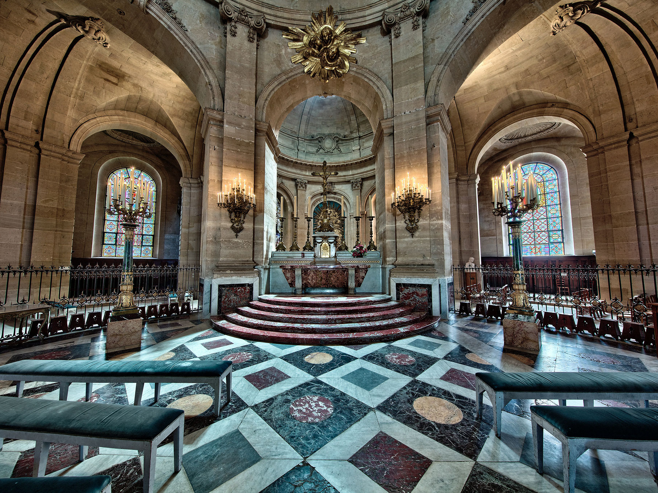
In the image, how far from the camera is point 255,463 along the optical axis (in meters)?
1.63

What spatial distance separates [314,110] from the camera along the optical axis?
45.7 feet

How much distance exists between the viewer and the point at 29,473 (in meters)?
1.51

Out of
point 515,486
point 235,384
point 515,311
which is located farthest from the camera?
point 515,311

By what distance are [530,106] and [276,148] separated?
9.92m

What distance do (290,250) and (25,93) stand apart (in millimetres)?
8928

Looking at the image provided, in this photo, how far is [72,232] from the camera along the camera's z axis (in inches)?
292

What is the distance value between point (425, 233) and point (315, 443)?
5246 millimetres

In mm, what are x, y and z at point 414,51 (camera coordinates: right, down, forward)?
(2308, -5295, 6470)

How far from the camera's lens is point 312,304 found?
5.28 m

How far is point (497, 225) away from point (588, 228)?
11.5ft

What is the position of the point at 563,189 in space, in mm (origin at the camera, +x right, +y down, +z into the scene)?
(11964, -2925, 12305)

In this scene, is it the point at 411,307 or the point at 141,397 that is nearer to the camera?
the point at 141,397

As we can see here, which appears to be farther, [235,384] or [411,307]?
[411,307]

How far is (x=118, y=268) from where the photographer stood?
5435 mm

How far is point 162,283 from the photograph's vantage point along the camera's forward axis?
11752 millimetres

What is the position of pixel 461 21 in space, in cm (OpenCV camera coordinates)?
(334, -573, 607)

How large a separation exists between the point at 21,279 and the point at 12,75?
5.78 m

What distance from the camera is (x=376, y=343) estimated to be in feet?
13.4

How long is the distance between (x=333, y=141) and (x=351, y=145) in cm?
114

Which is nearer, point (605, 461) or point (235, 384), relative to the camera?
point (605, 461)

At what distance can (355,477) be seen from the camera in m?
1.54

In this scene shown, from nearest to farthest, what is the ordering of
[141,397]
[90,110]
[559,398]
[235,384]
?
[559,398] < [141,397] < [235,384] < [90,110]
